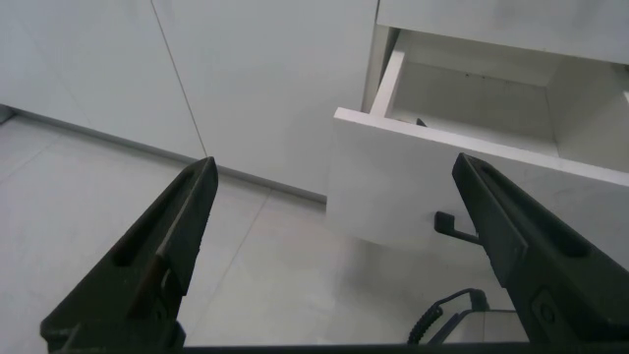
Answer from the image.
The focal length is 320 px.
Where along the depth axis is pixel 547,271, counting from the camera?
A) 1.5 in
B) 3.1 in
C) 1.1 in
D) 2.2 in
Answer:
B
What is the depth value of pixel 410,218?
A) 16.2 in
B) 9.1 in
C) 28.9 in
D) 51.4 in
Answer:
A
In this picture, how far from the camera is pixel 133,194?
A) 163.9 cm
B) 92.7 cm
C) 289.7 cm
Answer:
B
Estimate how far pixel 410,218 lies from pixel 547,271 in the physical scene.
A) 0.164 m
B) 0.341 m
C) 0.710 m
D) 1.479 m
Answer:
B
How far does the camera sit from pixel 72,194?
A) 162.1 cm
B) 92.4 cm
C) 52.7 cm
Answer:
B
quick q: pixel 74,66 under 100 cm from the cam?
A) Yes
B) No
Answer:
A
